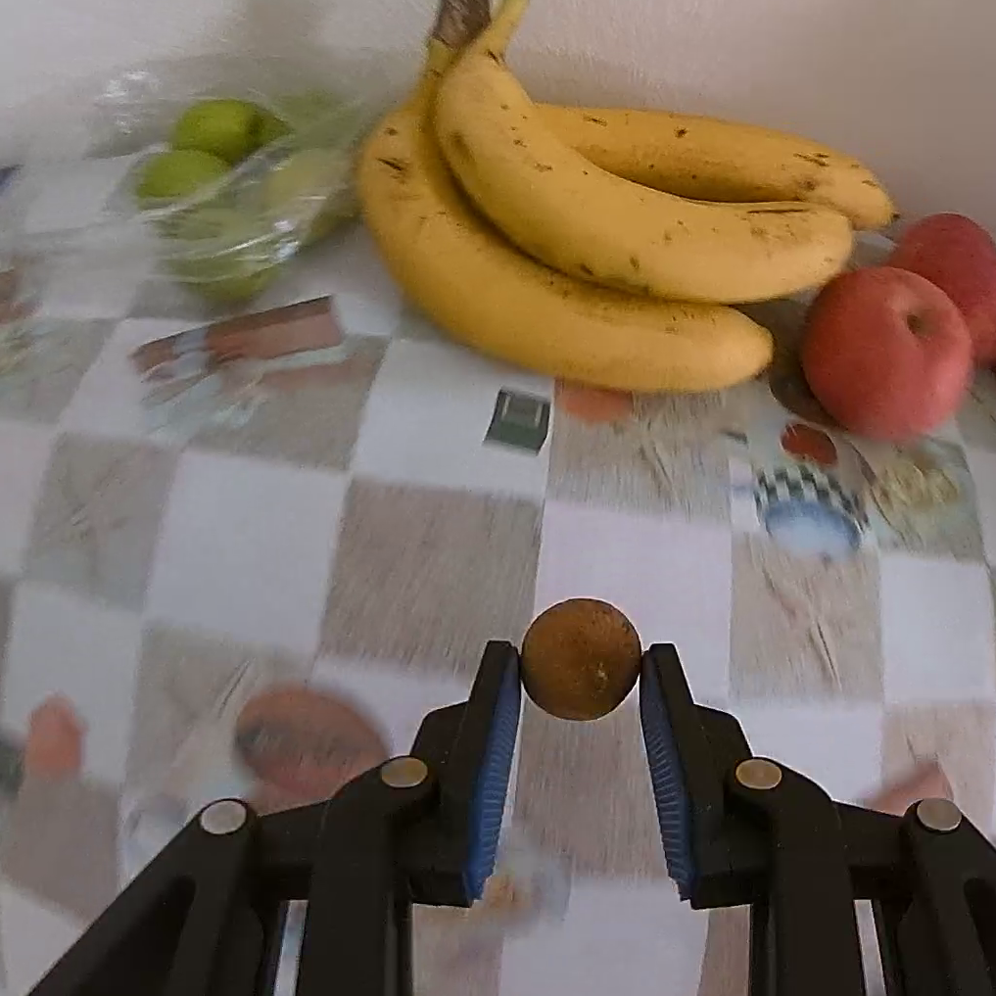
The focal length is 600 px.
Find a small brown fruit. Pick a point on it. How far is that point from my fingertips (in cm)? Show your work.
Where the fingertips would meet: at (571, 657), depth ~ 13.1 cm
Small brown fruit: at (581, 652), depth ~ 11.3 cm
Ahead = object depth - fingertip depth = 11.3 - 13.1 = -1.8 cm
Right of the fingertips ~ 0.2 cm
Down from the fingertips ~ -0.6 cm
Distance = sqrt(ahead**2 + right**2 + down**2) = sqrt((-1.8)**2 + 0.2**2 + (-0.6)**2) = 1.9 cm
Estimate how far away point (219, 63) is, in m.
0.21
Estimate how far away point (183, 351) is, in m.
0.20
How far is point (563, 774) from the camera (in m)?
0.17
